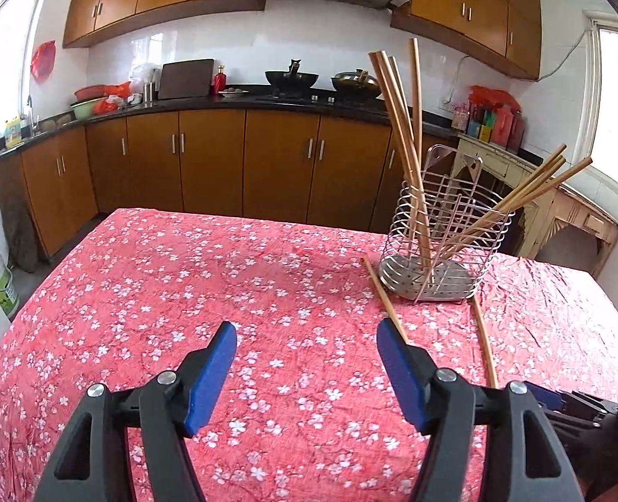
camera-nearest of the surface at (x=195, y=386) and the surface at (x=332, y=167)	surface at (x=195, y=386)
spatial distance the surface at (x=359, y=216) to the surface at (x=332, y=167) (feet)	1.1
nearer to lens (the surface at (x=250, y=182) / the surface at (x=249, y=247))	surface at (x=249, y=247)
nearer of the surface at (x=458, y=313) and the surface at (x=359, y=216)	surface at (x=458, y=313)
